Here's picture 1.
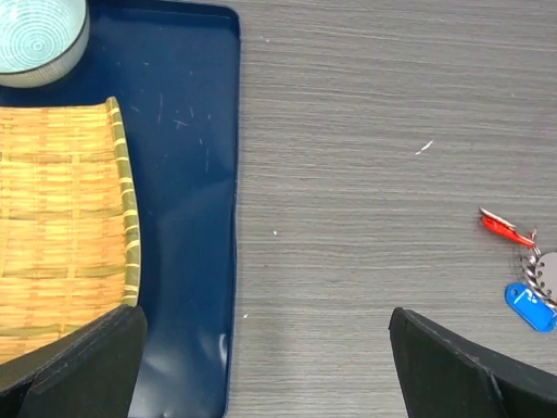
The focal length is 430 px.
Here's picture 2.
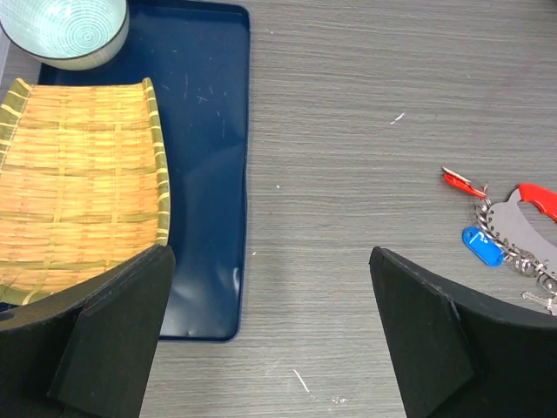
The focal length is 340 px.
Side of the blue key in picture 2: right.
